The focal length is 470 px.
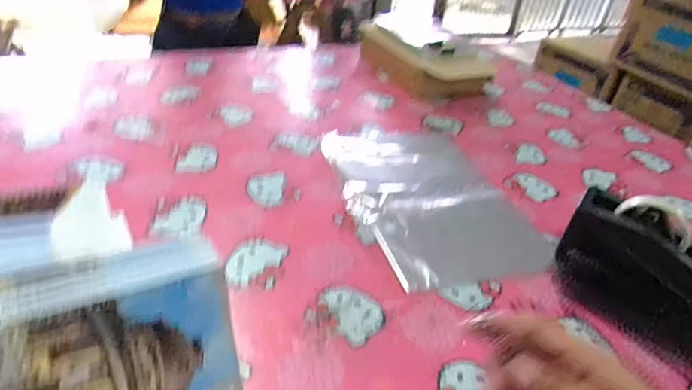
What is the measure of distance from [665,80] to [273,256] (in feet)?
6.200

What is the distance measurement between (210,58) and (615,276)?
964 millimetres

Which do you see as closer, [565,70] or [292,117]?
[292,117]

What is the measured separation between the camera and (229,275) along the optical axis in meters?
0.560

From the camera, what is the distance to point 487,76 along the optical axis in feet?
3.608

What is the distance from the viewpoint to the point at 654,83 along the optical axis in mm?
1869

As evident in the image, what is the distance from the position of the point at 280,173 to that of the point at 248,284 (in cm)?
24.1

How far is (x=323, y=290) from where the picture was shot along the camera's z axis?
0.561 metres

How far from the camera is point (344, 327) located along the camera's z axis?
521 mm

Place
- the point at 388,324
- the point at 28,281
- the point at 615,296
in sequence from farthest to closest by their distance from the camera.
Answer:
the point at 615,296, the point at 388,324, the point at 28,281

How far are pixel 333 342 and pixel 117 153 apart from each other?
0.491m

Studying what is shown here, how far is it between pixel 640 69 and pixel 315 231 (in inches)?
73.95

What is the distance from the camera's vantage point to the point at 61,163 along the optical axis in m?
0.727

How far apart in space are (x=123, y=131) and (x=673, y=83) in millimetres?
1924

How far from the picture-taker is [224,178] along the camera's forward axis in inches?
28.46

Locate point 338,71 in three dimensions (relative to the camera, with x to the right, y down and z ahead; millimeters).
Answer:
(-19, -299, 1151)

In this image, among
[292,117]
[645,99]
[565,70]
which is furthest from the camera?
[565,70]

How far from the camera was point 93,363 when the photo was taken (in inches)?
14.18

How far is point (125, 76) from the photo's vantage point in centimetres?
99.8

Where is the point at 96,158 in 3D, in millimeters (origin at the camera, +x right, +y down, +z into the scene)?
(-377, -55, 715)

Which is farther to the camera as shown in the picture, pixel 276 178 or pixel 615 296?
pixel 276 178

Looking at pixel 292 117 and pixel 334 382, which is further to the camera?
pixel 292 117

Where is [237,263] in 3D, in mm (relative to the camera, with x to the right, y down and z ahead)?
(-133, 83, 579)
